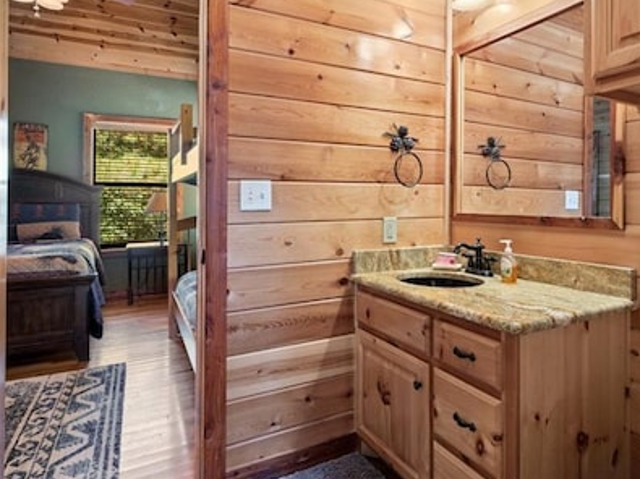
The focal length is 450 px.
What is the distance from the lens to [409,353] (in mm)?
1603

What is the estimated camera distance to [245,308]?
6.21 ft

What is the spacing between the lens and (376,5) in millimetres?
2024

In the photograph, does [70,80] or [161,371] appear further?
[70,80]

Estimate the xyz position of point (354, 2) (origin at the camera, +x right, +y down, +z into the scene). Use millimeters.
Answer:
(160, -1073, 1984)

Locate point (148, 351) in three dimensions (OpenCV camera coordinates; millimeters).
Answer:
(-1269, 844, 3774)

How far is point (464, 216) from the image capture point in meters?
2.14

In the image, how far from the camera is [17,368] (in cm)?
348

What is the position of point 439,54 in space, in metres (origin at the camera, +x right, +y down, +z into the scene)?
(0.61, -0.93, 2.16)

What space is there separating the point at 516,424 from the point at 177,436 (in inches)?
71.5

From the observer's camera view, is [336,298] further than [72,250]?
No

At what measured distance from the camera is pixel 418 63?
212cm

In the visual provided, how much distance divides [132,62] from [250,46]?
447 cm

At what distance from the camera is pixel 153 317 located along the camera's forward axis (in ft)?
16.0

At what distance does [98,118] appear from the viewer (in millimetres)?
5704

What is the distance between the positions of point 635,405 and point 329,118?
156cm

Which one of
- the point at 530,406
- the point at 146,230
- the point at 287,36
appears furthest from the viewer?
the point at 146,230

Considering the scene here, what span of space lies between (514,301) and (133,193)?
5.61 metres

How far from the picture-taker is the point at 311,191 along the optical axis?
1959 mm

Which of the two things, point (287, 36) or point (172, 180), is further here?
point (172, 180)

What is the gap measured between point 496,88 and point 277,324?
1432 mm

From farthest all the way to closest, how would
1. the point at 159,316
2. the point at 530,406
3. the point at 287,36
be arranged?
the point at 159,316 > the point at 287,36 > the point at 530,406

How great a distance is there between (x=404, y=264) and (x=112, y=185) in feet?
16.1
